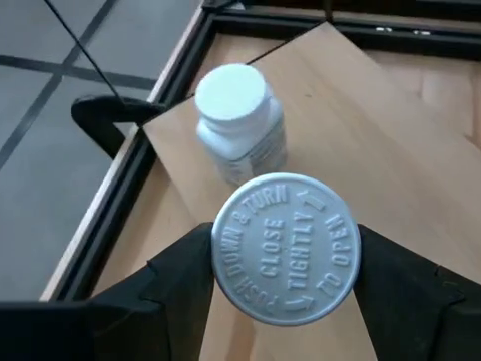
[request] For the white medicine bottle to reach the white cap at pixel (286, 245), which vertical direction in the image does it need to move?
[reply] Down
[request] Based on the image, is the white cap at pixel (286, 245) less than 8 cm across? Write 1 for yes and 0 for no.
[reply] 1
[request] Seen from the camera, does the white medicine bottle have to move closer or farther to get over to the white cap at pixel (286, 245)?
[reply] Closer
